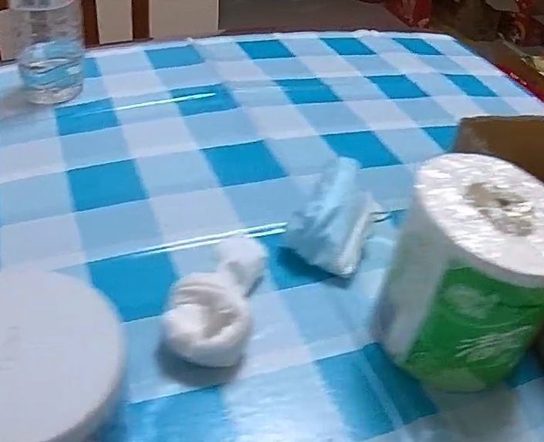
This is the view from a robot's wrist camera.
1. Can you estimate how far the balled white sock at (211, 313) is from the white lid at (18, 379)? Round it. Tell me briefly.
Roughly 12 centimeters.
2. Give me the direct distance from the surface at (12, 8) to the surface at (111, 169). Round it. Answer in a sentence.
It comes to 19 centimeters.
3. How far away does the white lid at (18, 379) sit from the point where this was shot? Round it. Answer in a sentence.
Its depth is about 21 centimeters.
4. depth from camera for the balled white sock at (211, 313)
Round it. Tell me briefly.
31 centimeters, roughly.
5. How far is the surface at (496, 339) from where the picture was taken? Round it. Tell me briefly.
Close to 29 centimeters.
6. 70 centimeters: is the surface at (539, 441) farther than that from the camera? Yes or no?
No.
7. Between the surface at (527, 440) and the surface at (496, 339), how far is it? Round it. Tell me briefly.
Close to 7 centimeters.
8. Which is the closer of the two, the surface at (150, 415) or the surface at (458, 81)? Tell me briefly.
The surface at (150, 415), by the look of it.
